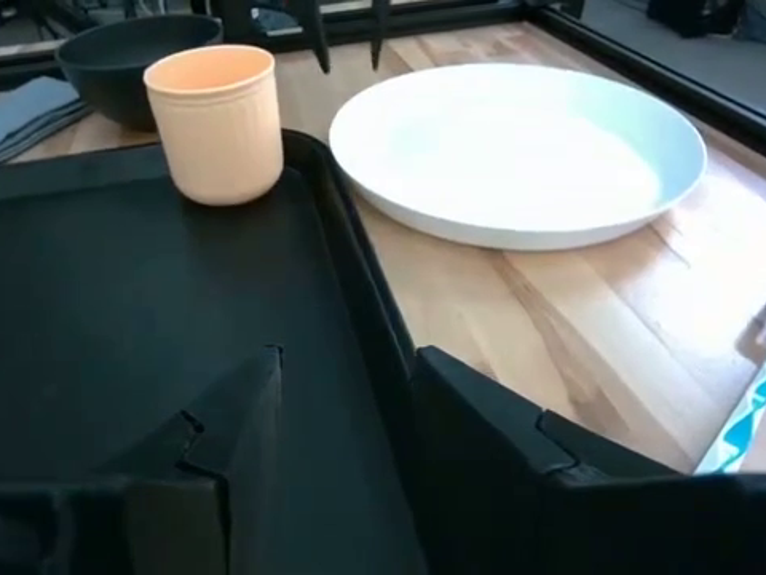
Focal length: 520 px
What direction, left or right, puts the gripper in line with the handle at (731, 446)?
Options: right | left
right
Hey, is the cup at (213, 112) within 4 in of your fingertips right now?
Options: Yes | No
No
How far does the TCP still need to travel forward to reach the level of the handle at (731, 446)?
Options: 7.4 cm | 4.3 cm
7.4 cm
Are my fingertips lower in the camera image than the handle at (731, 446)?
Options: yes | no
no
